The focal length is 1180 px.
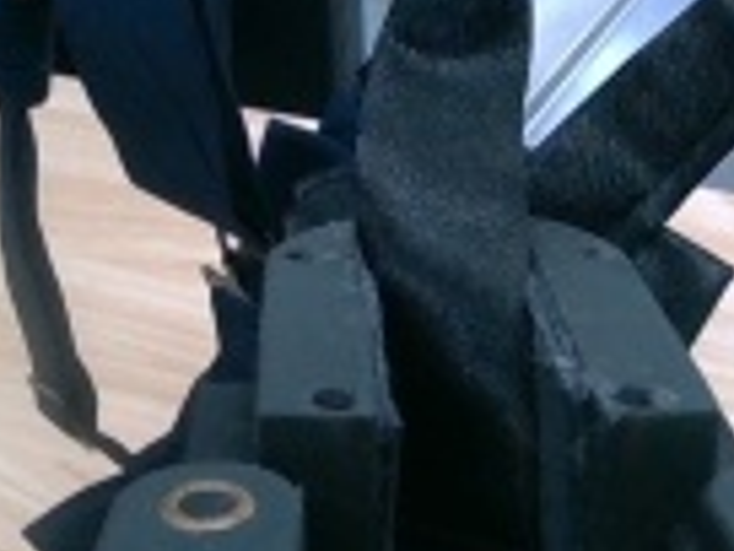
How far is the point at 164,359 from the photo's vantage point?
0.418 metres

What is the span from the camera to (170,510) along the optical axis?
2.73 inches

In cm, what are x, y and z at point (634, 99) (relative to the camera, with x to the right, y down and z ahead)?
(2.7, -1.8, 12.1)

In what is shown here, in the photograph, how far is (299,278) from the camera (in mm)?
96

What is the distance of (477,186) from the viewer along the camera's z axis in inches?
3.81

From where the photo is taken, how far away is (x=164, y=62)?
0.154 meters

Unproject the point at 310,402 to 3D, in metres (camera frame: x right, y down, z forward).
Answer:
(-0.004, 0.008, 0.077)

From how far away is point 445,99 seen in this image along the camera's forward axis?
10.1cm

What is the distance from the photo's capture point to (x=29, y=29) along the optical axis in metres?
0.174

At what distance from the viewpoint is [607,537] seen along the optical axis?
7.8cm

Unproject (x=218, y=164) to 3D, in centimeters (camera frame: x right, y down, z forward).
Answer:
(-2.1, -1.5, 16.3)

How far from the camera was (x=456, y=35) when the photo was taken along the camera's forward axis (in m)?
0.103
